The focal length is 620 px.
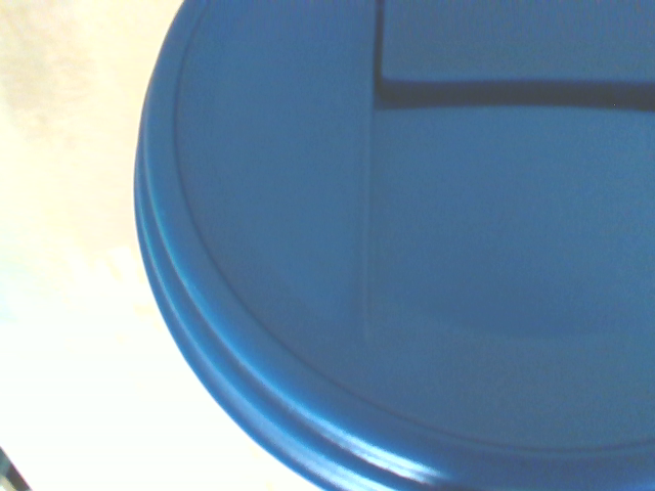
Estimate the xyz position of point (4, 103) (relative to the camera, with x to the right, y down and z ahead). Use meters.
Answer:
(-0.154, -0.065, 0.297)

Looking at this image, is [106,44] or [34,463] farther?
[34,463]

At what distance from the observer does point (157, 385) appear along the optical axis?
1.337 feet

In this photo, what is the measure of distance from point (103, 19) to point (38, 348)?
207 mm

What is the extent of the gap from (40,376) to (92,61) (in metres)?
0.21

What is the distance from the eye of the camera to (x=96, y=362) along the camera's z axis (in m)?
0.39

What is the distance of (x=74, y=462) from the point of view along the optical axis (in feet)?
1.45

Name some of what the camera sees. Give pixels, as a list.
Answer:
- blue lid (430,257)

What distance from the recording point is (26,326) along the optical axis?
0.37 m

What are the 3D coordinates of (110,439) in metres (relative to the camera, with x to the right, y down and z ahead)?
(-0.151, 0.138, 0.432)

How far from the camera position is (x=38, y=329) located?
1.224 feet

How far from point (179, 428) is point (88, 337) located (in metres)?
0.10

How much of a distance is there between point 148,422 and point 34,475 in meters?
0.10

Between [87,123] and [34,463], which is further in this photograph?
[34,463]

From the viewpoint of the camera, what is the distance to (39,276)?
35.2cm

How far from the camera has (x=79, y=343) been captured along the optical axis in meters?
0.38

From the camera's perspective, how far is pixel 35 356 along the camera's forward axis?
38.4cm
